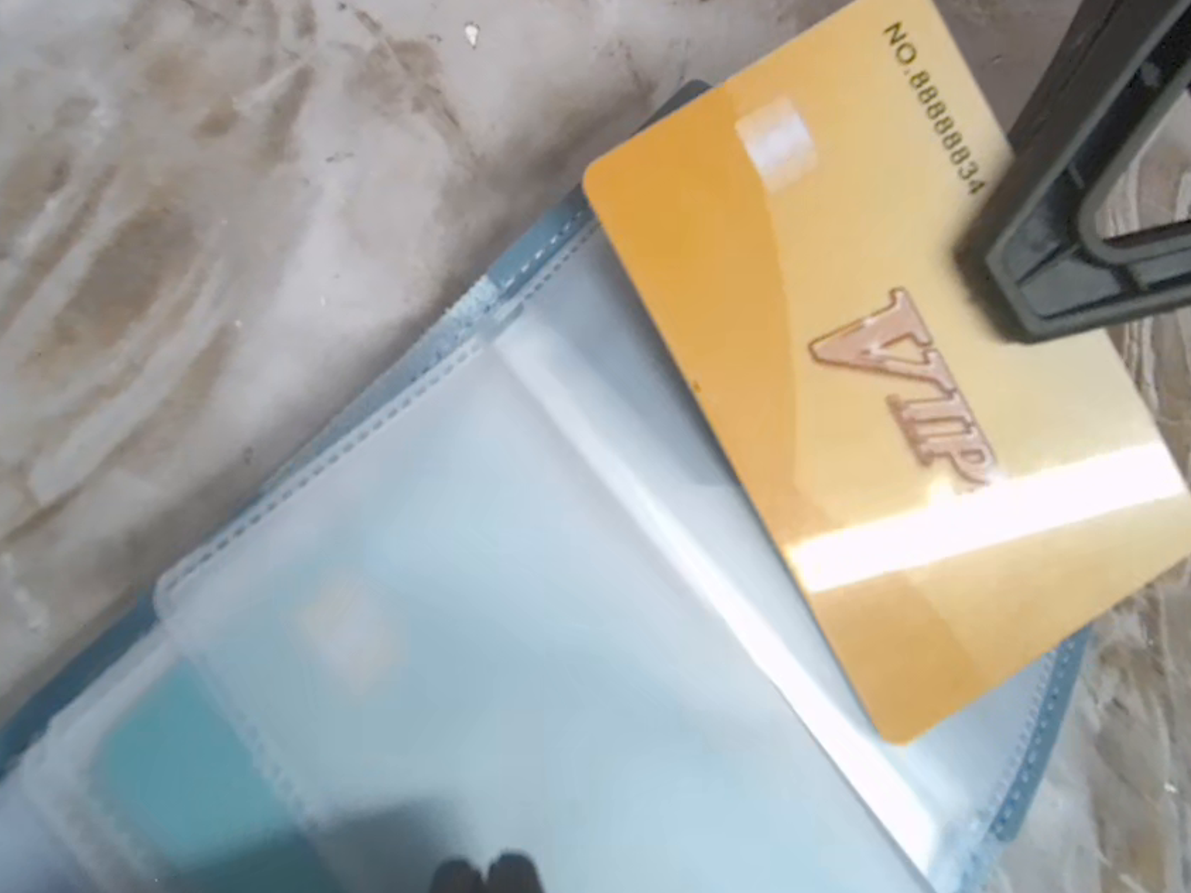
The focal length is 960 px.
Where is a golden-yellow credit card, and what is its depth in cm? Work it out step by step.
Pixel: (965, 486)
Edge pixels: (743, 72), (1056, 642)
Apparent span = √((1056 − 743)² + (642 − 72)²) = 650 px
Physical span ≈ 8.3 cm
Depth = focal length × physical span ÷ apparent span = 960 × 8.3 ÷ 650 = 12.3 cm
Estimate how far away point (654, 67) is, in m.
0.175
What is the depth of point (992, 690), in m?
0.141
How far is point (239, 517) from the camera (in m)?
0.110
